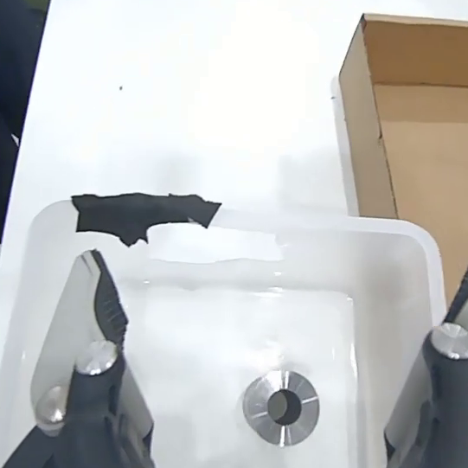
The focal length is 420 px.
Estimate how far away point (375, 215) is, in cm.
28.3
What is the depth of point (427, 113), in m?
0.362
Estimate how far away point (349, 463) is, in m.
0.258
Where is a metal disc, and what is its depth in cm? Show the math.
Position in the image: (280, 400)
Edges: (256, 379), (310, 433)
Apparent size = √((310 - 256)² + (433 - 379)²) = 76 px
Physical size ≈ 3.9 cm
Depth = focal length · physical size / apparent size = 420 · 3.9 / 76 = 21.6 cm
